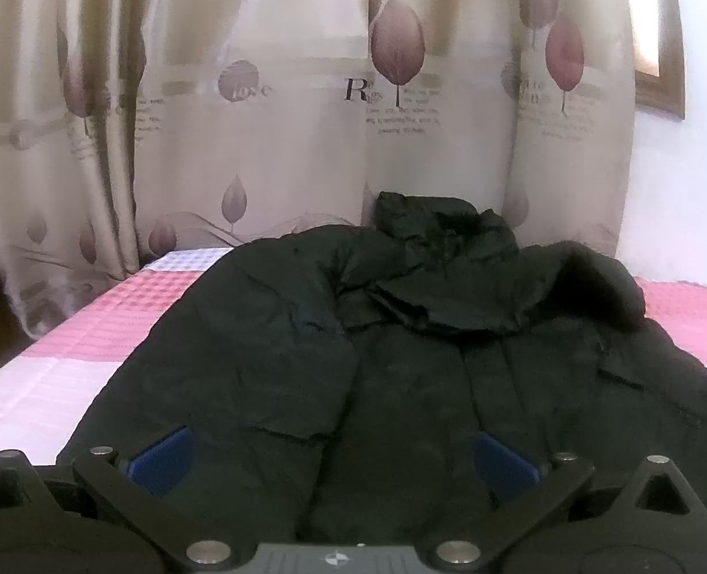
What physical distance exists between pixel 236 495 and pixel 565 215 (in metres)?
0.684

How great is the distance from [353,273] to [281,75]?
39.8 cm

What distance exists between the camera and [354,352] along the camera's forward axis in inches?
13.97

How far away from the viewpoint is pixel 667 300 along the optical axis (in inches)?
22.56

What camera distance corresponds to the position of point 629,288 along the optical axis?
0.445 metres

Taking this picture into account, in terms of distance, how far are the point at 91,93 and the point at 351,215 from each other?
0.551m

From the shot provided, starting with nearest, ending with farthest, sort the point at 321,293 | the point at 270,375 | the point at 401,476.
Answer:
the point at 401,476, the point at 270,375, the point at 321,293

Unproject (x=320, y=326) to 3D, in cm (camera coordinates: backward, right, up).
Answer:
(-36.9, -2.9, -3.4)

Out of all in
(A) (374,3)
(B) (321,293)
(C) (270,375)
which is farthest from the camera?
(A) (374,3)

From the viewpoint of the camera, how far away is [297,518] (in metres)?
0.194

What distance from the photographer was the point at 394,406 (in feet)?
1.005

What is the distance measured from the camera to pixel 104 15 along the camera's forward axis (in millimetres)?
559

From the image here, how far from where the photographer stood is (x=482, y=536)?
0.198 ft

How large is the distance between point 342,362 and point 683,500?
28.9cm

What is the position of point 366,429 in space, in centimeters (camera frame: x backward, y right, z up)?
(-28.1, 0.9, -9.8)

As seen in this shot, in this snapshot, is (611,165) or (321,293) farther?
(611,165)

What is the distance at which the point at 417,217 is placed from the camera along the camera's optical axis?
674 millimetres

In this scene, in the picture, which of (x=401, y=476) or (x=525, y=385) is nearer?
(x=401, y=476)

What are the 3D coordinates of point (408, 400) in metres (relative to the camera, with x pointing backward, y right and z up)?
(-0.315, 0.042, -0.086)

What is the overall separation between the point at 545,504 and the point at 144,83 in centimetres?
77.9

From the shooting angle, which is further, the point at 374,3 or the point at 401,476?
the point at 374,3

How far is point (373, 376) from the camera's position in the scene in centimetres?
34.7

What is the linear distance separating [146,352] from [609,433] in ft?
1.209
